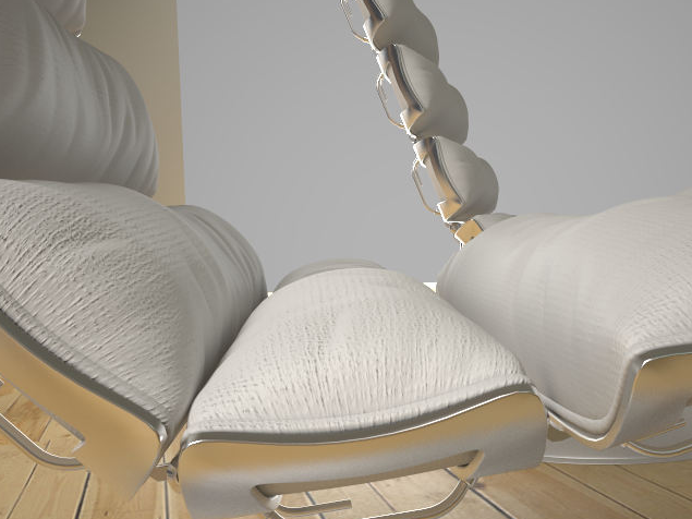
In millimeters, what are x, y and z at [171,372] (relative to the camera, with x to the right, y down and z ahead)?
(-59, 38, 336)

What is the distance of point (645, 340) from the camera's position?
33cm

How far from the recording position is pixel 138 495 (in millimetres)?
1469

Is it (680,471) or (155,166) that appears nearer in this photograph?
(155,166)

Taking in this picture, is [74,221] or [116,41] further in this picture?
[116,41]

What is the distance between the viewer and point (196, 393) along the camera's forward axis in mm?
358

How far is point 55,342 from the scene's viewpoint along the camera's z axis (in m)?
0.32

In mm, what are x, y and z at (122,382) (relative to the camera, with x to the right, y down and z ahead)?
(-73, 40, 325)

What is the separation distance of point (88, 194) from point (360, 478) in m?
0.15

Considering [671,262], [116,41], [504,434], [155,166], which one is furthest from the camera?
[116,41]

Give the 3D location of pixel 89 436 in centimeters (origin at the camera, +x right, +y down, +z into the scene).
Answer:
(-8, 6, 33)

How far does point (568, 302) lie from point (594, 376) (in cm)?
5

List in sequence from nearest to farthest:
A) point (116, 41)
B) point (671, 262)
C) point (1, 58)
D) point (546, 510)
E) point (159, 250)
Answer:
point (671, 262)
point (159, 250)
point (1, 58)
point (546, 510)
point (116, 41)

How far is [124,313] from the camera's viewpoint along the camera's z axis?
1.10 ft

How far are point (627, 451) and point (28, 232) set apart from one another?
130 cm

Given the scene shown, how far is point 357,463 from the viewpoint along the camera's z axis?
327 millimetres

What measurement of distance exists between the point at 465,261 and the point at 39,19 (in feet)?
1.23

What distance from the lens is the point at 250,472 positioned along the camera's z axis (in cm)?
33

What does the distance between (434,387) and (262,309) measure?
123 millimetres

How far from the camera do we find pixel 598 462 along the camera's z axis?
4.82 ft

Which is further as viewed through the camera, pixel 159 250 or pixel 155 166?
pixel 155 166

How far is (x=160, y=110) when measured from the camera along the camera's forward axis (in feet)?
22.6

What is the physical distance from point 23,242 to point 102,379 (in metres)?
0.05
